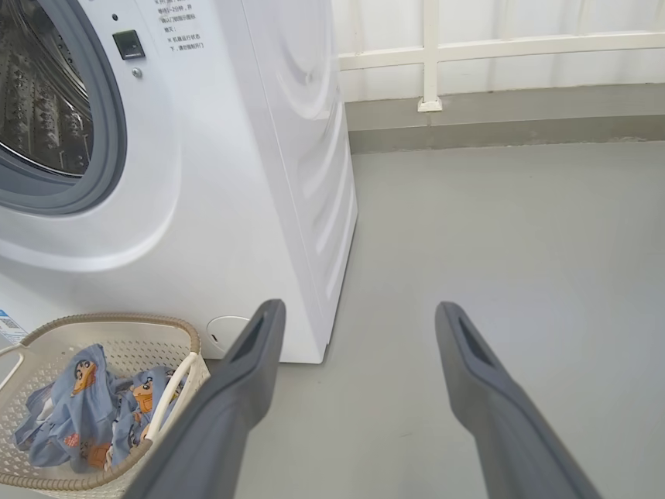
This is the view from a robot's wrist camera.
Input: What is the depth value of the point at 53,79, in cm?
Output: 60.4 centimetres
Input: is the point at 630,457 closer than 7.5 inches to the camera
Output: nope
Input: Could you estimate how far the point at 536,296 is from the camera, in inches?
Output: 24.5 inches
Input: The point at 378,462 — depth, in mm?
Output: 467 millimetres
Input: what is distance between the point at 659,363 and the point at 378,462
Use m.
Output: 0.404 metres
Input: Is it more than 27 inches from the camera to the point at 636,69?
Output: yep
